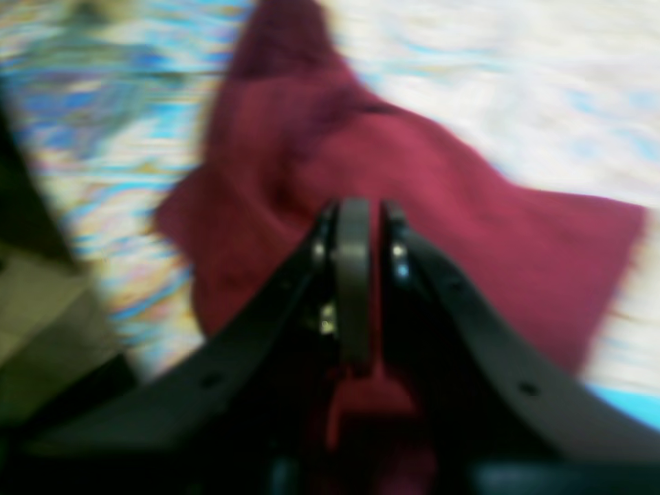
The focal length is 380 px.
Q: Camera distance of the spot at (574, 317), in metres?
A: ~0.162 m.
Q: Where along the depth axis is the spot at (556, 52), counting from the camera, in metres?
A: ~0.202 m.
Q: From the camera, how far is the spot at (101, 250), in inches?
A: ~9.3 in.
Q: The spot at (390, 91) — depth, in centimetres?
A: ~22.1 cm.
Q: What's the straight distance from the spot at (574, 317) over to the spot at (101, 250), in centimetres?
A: ~25.8 cm.
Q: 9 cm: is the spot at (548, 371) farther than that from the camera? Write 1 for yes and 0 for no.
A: 0
